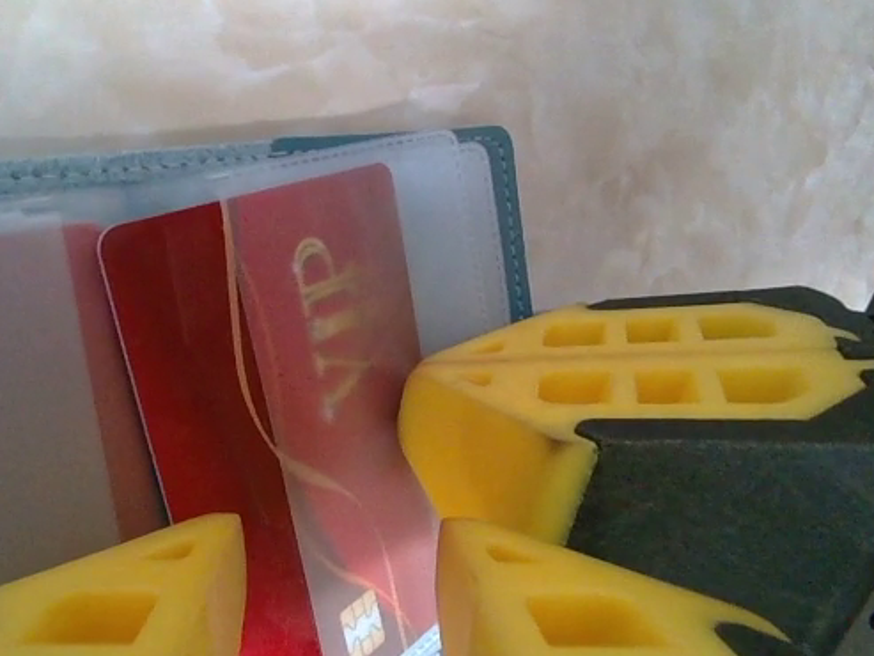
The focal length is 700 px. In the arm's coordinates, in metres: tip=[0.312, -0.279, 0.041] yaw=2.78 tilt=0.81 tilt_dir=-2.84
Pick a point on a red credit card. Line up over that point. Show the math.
Red credit card: pixel (263, 307)
Spot straight below the gripper: (279, 524)
Offset right in the image ≈ -0.004 m
Offset up in the image ≈ 0.033 m
Image right, in the arm's axes = (cos(yaw), sin(yaw)) = (cos(2.78), sin(2.78)) = (-0.935, 0.354)
Image up, in the arm's axes = (-sin(yaw), cos(yaw)) = (-0.354, -0.935)
Move = offset right × image right + offset up × image up = -0.004 × (-0.935, 0.354) + 0.033 × (-0.354, -0.935) = (-0.008, -0.032) m
Goal = tip + move = (0.312, -0.279) + (-0.008, -0.032) = (0.304, -0.311) m
Distance to move = √((-0.008)² + (-0.032)²) = 0.033 m
Already lined up (within 0.02 m)? 0.033 ≥ 0.02, so no
